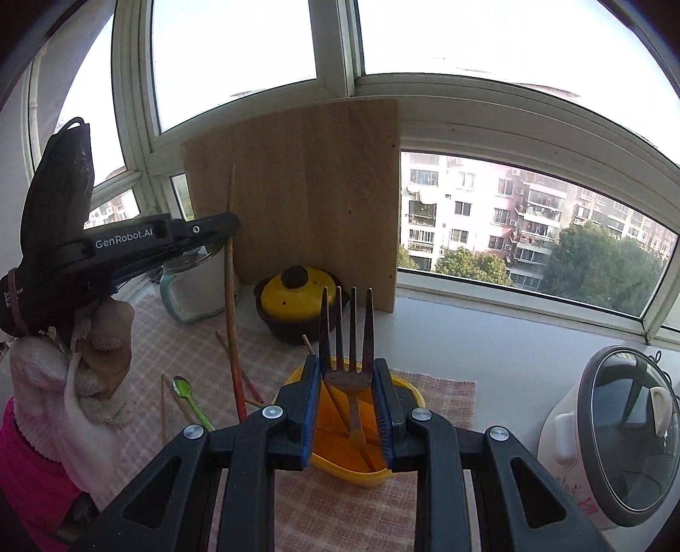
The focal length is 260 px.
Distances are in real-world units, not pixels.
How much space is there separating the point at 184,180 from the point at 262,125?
481 millimetres

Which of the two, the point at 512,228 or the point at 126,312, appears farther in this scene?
the point at 512,228

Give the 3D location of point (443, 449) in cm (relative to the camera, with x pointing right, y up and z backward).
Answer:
(2.9, -4.4, -6.2)

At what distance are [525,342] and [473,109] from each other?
44.8 centimetres

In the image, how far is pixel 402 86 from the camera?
349mm

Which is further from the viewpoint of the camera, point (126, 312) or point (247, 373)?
point (247, 373)

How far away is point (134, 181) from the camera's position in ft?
2.066

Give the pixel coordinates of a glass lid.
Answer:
(616, 433)

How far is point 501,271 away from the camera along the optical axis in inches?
20.43

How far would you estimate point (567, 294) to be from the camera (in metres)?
0.464

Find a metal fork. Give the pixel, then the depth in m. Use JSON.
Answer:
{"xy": [347, 381], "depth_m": 0.116}

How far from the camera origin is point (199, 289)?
1.737 ft

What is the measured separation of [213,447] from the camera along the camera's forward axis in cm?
6.3

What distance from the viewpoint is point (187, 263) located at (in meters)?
0.494

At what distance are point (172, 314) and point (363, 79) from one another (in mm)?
634

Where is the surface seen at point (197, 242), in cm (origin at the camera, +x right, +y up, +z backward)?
(-9.6, 3.5, -15.3)

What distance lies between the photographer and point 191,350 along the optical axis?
1.634 ft

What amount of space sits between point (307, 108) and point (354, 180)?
6.41 inches

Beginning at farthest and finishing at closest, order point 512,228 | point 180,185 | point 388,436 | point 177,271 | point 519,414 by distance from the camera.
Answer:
point 180,185 → point 177,271 → point 512,228 → point 519,414 → point 388,436
